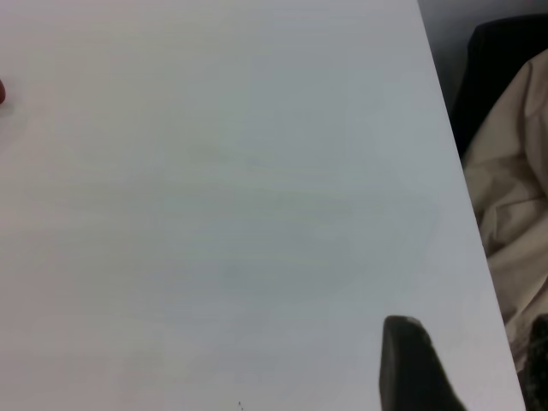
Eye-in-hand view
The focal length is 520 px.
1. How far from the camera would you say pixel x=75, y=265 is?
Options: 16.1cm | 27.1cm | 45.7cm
45.7cm
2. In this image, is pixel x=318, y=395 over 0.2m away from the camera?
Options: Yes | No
Yes
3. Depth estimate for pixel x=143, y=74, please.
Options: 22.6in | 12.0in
22.6in
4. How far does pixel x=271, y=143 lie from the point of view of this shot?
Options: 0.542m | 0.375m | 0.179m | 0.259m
0.542m
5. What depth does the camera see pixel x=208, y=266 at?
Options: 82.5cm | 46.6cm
46.6cm
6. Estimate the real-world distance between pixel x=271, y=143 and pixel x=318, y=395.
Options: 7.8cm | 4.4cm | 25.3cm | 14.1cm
25.3cm
